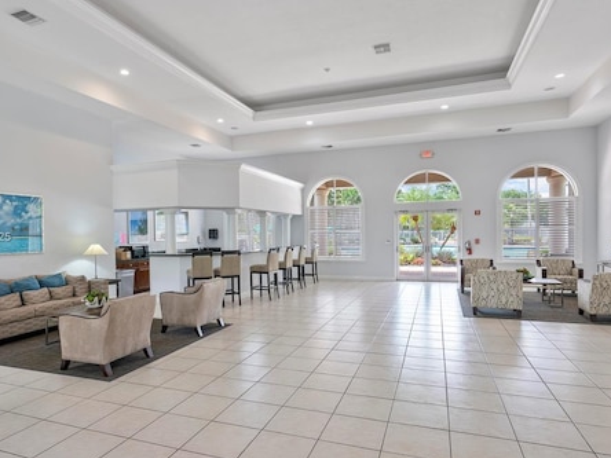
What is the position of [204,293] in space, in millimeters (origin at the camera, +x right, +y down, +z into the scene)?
(-1420, 903, 5763)

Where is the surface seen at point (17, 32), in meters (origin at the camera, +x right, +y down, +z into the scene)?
(-3.73, -2.54, 5.25)

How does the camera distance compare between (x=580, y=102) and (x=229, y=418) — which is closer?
(x=229, y=418)

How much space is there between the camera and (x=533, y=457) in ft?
8.81

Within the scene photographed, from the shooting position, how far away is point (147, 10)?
213 inches

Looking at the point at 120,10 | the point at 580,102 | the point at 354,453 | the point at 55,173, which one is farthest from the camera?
the point at 580,102

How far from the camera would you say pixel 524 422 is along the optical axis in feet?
10.4

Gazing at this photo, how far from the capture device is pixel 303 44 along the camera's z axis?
6.67 metres

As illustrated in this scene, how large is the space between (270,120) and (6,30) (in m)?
5.59

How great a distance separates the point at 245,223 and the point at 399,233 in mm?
4390

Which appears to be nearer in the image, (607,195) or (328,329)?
(328,329)

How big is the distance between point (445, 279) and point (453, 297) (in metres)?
2.78

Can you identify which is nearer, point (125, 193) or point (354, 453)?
point (354, 453)

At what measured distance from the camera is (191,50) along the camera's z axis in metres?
6.74

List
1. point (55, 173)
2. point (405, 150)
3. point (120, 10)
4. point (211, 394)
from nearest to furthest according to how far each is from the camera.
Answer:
point (211, 394) → point (120, 10) → point (55, 173) → point (405, 150)

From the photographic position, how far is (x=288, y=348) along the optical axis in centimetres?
507

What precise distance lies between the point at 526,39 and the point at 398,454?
621cm

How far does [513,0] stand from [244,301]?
6.58m

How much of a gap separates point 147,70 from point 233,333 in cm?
447

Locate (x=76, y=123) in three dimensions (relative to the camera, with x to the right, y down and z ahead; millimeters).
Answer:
(-4259, -1960, 7573)

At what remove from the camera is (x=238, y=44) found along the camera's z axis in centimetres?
658

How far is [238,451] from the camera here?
2.68 m

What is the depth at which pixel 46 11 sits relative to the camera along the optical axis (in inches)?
190
